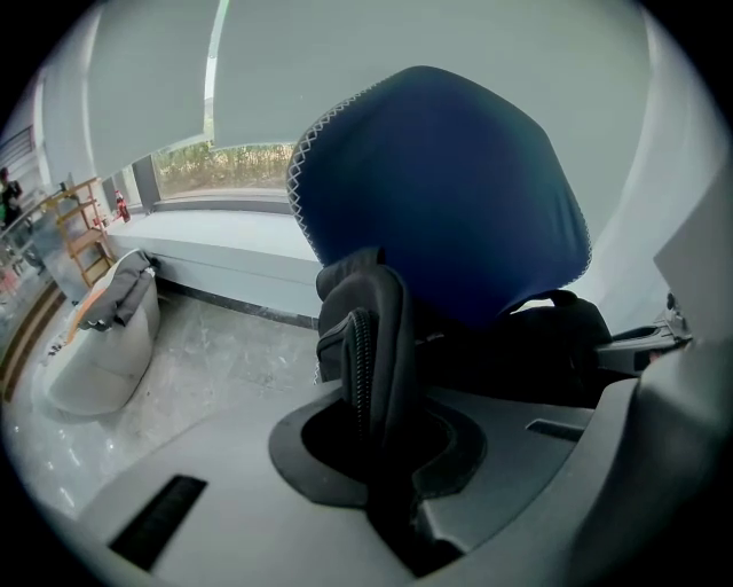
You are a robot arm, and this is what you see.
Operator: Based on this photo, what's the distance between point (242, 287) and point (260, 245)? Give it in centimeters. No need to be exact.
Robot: Best guess: 22 cm.
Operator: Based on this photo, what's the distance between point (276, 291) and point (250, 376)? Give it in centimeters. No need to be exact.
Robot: Best guess: 34 cm.
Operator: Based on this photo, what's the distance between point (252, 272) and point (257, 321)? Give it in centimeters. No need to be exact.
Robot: Best guess: 29 cm.
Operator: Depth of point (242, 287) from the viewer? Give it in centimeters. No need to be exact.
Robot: It's roughly 57 cm from the lens.
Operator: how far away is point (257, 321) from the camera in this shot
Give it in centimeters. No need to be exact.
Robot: 69 cm from the camera.
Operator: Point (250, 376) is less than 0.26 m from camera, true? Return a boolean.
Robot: False
